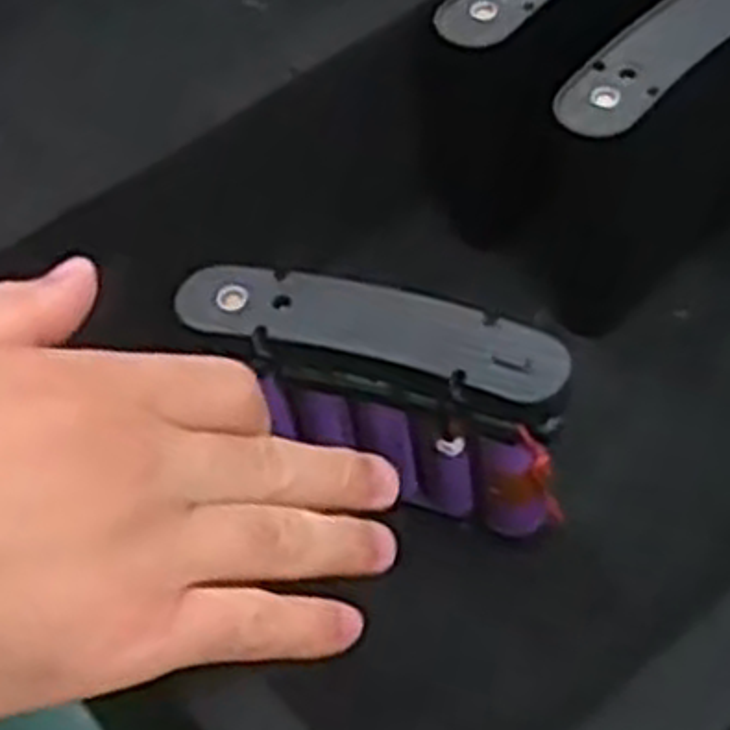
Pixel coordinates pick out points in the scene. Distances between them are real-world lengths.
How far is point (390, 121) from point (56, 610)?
28.1 centimetres

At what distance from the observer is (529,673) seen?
16.38 inches

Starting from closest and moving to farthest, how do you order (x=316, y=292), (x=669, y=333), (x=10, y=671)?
(x=10, y=671) < (x=316, y=292) < (x=669, y=333)

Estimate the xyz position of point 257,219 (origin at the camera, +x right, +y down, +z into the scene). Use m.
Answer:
(-0.040, -0.055, 0.505)

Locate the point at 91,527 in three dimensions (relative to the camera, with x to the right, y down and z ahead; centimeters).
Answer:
(-6.2, 3.7, 30.1)

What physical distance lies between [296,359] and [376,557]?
0.071 metres

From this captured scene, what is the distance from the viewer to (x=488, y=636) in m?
0.427

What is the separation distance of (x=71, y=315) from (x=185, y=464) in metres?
0.061

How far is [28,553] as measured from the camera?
0.289m

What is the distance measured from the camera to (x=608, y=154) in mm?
440

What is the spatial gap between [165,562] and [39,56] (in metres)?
0.396

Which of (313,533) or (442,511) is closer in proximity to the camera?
(313,533)

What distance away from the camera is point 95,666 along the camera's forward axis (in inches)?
11.65

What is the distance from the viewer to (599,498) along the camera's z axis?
469 millimetres

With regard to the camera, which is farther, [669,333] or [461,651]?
[669,333]

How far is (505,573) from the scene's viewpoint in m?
0.446

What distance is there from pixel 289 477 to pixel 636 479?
16.9 cm

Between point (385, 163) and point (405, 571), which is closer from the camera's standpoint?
point (405, 571)

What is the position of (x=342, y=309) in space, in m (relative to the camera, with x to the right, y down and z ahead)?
(-0.007, -0.017, 0.404)

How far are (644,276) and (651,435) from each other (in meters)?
0.062

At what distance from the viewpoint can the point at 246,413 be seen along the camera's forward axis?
357 mm

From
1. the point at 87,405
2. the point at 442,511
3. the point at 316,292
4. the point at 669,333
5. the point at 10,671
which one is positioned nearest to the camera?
the point at 10,671

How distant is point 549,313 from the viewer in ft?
1.699
